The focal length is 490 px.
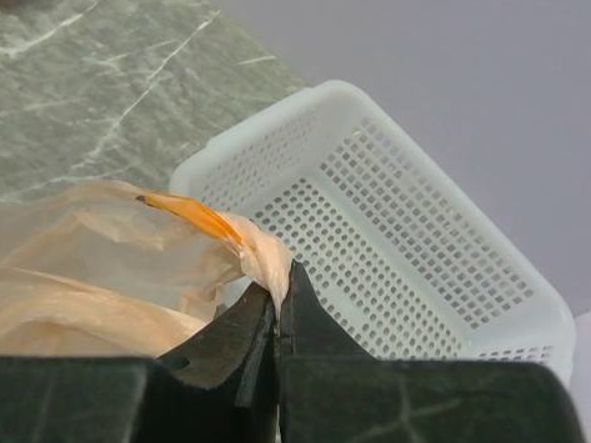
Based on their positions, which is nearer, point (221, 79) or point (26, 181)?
point (26, 181)

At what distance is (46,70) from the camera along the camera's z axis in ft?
1.515

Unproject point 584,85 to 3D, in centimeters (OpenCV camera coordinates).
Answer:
(30.0, -14.1, 50.0)

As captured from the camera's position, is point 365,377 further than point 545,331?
No

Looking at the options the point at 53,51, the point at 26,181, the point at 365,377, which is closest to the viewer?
the point at 365,377

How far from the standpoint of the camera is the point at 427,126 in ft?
1.997

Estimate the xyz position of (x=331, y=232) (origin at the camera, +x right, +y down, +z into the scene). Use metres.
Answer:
(0.038, 0.012, 0.522)

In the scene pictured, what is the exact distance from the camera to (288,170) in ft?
1.691

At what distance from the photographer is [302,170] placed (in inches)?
21.28

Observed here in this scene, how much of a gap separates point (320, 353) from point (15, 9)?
0.540 m

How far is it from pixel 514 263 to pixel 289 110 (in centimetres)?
27.1

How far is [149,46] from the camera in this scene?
540mm

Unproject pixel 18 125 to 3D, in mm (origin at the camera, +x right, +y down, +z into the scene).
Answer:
(-239, -83, 420)

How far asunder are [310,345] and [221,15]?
2.038 feet

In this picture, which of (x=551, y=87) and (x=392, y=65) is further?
(x=392, y=65)

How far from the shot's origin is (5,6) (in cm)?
47.5

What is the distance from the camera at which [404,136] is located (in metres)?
0.495

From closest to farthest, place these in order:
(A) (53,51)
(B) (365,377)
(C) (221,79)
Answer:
(B) (365,377), (A) (53,51), (C) (221,79)

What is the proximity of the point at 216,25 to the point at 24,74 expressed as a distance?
0.817ft

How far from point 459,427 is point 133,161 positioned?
46.0cm

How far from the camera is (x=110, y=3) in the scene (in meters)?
0.545

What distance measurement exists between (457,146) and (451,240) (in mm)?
153

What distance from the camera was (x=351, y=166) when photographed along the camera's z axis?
530 mm
